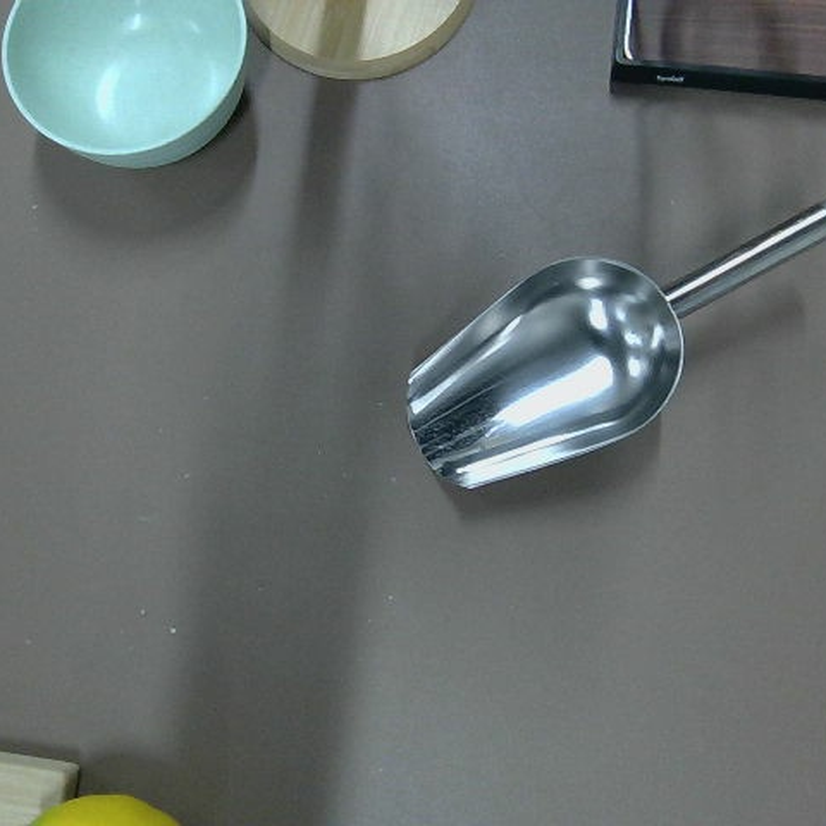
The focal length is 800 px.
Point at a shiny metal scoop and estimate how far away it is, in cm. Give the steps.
Position in the image: (548, 370)
Edges: (592, 258), (665, 405)
Size in the image = √((665 − 592)² + (405 − 258)²) = 164 px
Physical size ≈ 8.3 cm
Distance from the camera = focal length × physical size ÷ size in the image = 800 × 8.3 ÷ 164 = 40.5 cm
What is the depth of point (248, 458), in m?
0.442
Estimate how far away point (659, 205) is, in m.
0.457
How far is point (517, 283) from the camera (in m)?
0.453
